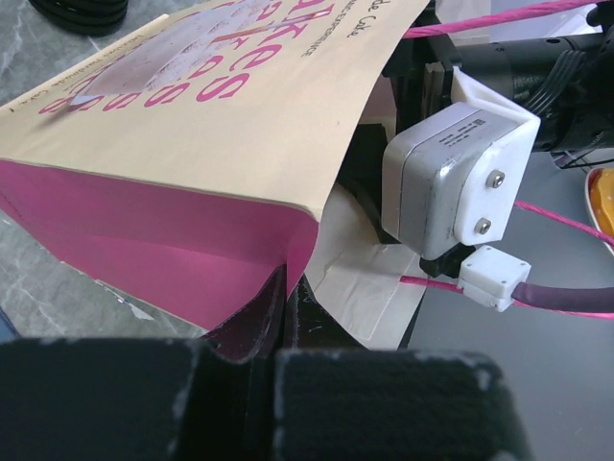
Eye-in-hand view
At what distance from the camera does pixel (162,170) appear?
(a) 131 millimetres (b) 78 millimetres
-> a
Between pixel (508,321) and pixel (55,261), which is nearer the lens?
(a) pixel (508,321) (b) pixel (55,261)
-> b
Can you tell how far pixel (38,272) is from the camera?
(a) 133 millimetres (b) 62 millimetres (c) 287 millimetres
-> c
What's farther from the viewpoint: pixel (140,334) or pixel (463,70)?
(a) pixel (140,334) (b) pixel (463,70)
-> a
